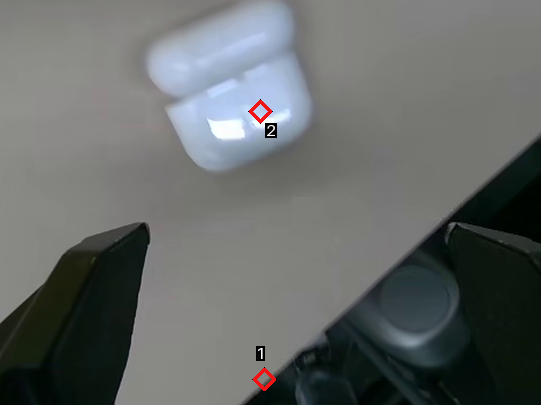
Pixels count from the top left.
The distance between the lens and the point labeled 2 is 0.152 meters.
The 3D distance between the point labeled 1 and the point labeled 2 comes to 0.118 meters.
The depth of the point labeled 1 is 0.198 meters.
